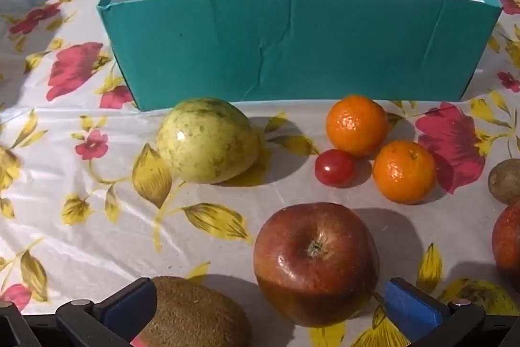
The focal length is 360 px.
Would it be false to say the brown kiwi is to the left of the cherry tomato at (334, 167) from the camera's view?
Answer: No
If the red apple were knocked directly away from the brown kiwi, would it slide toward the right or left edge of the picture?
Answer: Right
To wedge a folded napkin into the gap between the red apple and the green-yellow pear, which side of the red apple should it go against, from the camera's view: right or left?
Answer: Left
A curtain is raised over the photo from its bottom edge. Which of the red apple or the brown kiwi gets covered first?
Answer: The brown kiwi
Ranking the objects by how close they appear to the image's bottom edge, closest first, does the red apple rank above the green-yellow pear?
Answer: Yes
